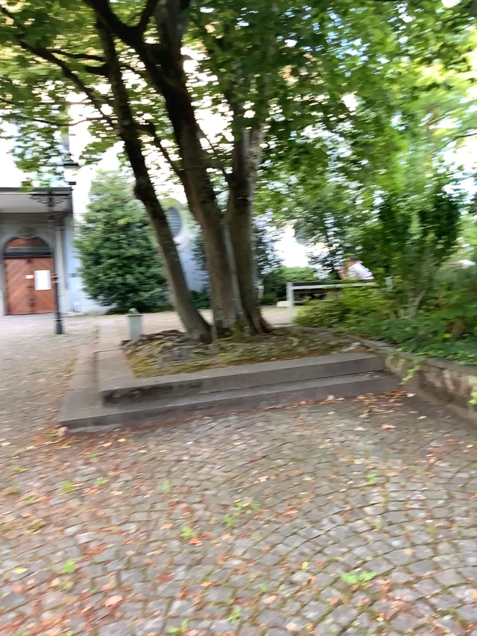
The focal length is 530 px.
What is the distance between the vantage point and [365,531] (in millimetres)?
2455

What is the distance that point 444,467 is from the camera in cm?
312

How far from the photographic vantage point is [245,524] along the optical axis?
103 inches

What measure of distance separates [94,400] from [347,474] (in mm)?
2641

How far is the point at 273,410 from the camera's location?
183 inches

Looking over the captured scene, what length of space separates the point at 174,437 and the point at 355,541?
6.56 feet

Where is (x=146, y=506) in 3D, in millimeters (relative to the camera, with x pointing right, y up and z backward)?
(-498, -1073, -2893)

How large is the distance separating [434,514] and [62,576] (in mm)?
1751

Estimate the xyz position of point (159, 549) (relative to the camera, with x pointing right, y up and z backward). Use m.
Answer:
(-0.36, -1.11, -2.45)

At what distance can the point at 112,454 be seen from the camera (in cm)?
375

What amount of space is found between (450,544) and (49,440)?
3.02m

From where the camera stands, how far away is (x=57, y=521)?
278 cm

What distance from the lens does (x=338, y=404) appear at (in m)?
4.60

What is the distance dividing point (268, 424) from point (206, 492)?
1.29m

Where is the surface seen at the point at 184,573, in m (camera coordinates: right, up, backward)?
(-0.23, -1.12, -2.24)

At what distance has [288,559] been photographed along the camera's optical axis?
2285 mm

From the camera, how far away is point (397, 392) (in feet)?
15.6
